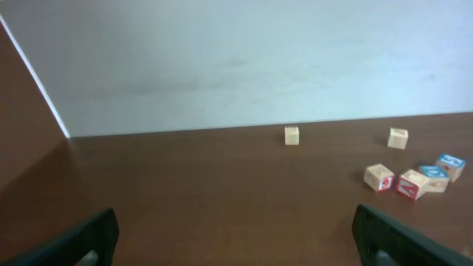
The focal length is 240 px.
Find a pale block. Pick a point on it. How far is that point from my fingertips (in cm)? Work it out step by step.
Where the fingertips would meet: at (234, 218), depth ≈ 9.5 cm
Pale block: at (400, 134), depth ≈ 48.1 cm
Forward = object depth - fingertip depth = 48.1 - 9.5 = 38.6 cm
Right of the fingertips ≈ 33.0 cm
Down from the fingertips ≈ -3.3 cm
Distance = sqrt(forward^2 + right^2 + down^2) = sqrt(38.6^2 + 33.0^2 + (-3.3)^2) = 50.9 cm
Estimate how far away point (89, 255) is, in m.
0.080
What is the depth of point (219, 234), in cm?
35.1
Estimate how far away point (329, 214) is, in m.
0.361
